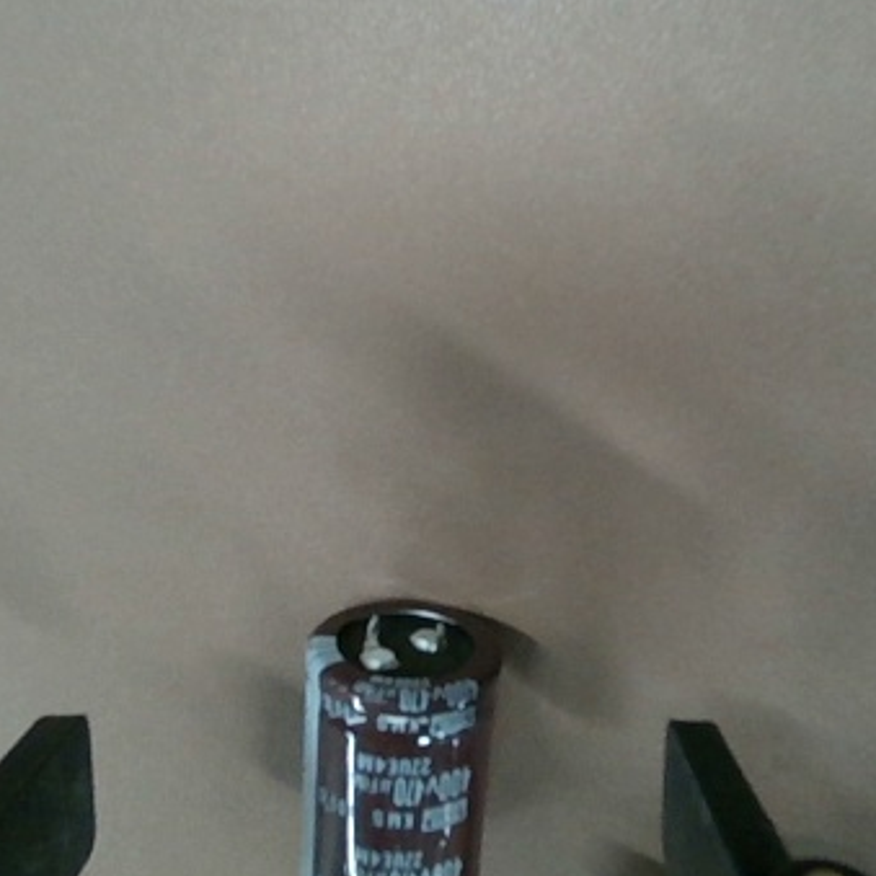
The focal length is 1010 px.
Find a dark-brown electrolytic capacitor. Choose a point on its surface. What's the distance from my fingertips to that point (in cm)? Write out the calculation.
Where the fingertips would meet: at (377, 777), depth ≈ 16.4 cm
Dark-brown electrolytic capacitor: at (401, 789), depth ≈ 14.5 cm
Forward = object depth - fingertip depth = 14.5 - 16.4 = -1.9 cm
Right of the fingertips ≈ 0.5 cm
Down from the fingertips ≈ -0.5 cm
Total distance = √(forward² + right² + down²) = √((-1.9)² + 0.5² + (-0.5)²) = 2.0 cm
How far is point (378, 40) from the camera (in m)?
0.15
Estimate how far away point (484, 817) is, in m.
0.16
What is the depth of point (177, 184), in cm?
15.9
